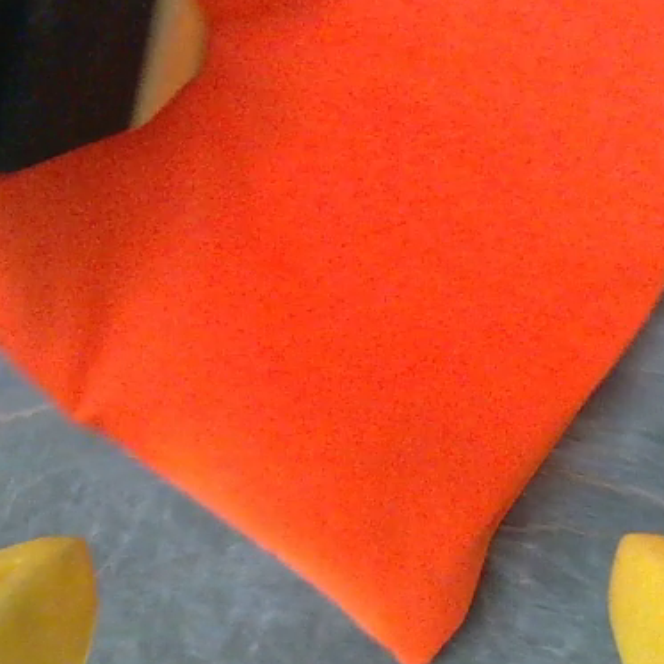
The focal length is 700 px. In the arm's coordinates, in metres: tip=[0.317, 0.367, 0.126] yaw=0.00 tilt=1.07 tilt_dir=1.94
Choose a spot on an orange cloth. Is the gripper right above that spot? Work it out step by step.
Orange cloth: pixel (339, 291)
Where the gripper would land: (591, 621)
Gap right in the image ≈ -0.038 m
Gap up in the image ≈ 0.081 m
Image right, in the arm's axes = (cos(yaw), sin(yaw)) = (cos(0.00), sin(0.00)) = (1.000, 0.000)
Image up, in the arm's axes = (-sin(yaw), cos(yaw)) = (0.000, 1.000)
Move = gap right * image right + gap up * image up = -0.038 * (1.000, 0.000) + 0.081 * (0.000, 1.000) = (-0.038, 0.081) m
Target = tip + move = (0.317, 0.367) + (-0.038, 0.081) = (0.279, 0.448) m
Length of the move = sqrt((-0.038)^2 + 0.081^2) = 0.089 m
Lined up (within 0.02 m)? 0.089 >= 0.02, so no
